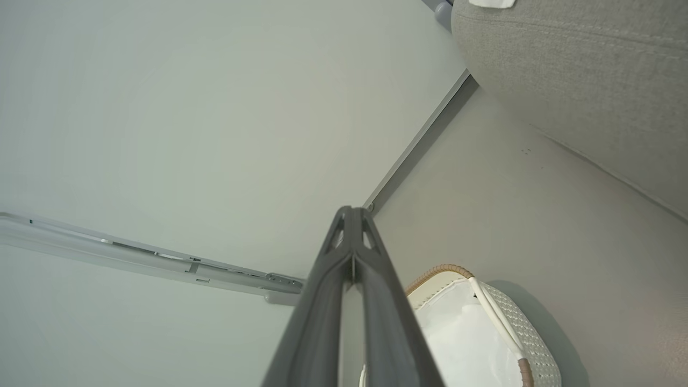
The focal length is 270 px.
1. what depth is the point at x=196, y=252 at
88.7 cm
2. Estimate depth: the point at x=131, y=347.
59.1 cm
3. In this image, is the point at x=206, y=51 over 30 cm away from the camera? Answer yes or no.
yes
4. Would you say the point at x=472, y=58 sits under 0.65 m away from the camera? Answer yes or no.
yes
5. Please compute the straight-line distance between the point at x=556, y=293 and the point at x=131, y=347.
87.5 cm
